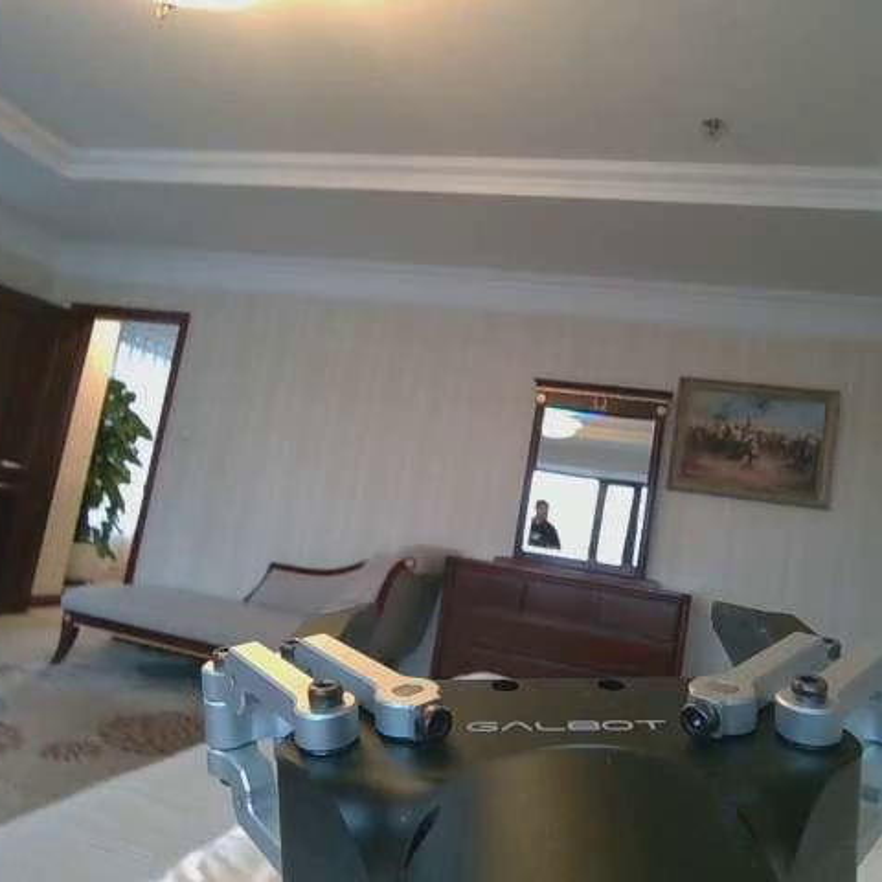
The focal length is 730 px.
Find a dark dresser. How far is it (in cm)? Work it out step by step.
Position in the image: (557, 627)
Edges: (439, 616), (685, 622)
Apparent span = √((685 - 439)² + (622 - 616)²) = 246 px
True span ≈ 113.2 cm
Distance from the camera = focal length · true span / apparent span = 730 · 113.2 / 246 = 335.9 cm
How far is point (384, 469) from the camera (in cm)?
408.6
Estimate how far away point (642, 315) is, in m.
3.90
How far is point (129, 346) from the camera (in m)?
4.86
